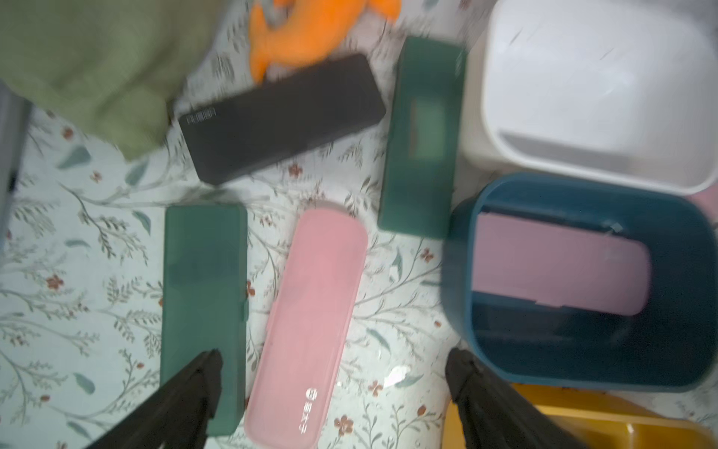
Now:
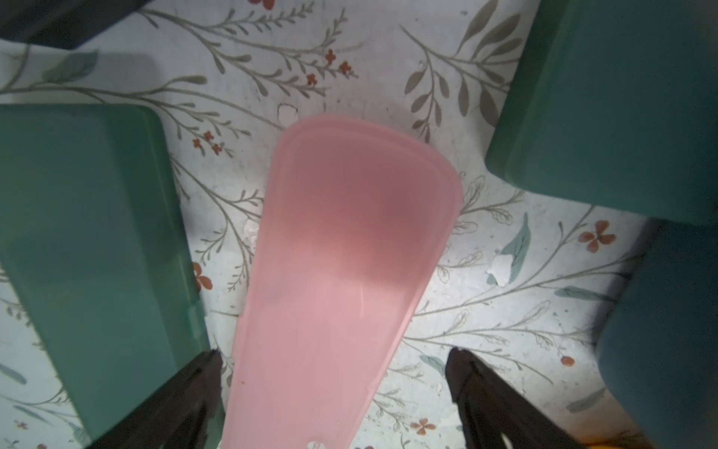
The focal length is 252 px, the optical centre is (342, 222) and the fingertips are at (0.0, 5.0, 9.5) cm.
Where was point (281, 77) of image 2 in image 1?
[299, 198]
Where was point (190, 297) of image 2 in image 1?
[243, 300]
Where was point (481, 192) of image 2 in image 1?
[378, 239]
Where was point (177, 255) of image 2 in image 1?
[242, 275]
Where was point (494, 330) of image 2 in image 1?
[399, 308]
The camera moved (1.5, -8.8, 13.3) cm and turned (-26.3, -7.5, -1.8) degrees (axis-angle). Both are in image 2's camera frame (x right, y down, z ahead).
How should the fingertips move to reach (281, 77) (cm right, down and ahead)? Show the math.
In image 1: (299, 198)
Lens distortion: small
Without the rotation = (299, 198) rotated by (26.3, 7.5, 1.8) degrees = (332, 66)
Parallax in x = 332 - 281 = 51 px
Pixels from centre = 332 - 342 = -10 px
Depth = (focal length * move right - pixels from centre * move ahead) / parallax = (252 * 1.5 - (-10) * 13.3) / 51 = (378 - (-133)) / 51 = 511 / 51 = 10.0 cm
Right of the camera ≈ -2.4 cm
Down from the camera ≈ -5.4 cm
Offset = (right, down, depth) - fingertips = (-2.4, -5.4, 10.0) - (0.0, 5.0, 9.5) = (-2.4, -10.4, 0.5) cm
Would the fingertips close on that exact spot? no
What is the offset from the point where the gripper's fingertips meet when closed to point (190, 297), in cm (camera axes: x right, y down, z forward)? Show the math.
In image 1: (243, 300)
Lens distortion: small
Without the rotation = (243, 300) rotated by (26.3, 7.5, 1.8) degrees = (282, 178)
Parallax in y = 178 - 297 = -119 px
Pixels from centre = 178 - 222 = -44 px
Depth = (focal length * move down - pixels from centre * move ahead) / parallax = (252 * (-8.8) - (-44) * 13.3) / (-119) = (-2217.6 - (-585.2)) / (-119) = -1632.4 / (-119) = 13.7 cm
Right of the camera ≈ -8.2 cm
Down from the camera ≈ 3.9 cm
Offset = (right, down, depth) - fingertips = (-8.2, 3.9, 13.7) - (0.0, 5.0, 9.5) = (-8.2, -1.1, 4.2) cm
Would the fingertips close on that exact spot? no
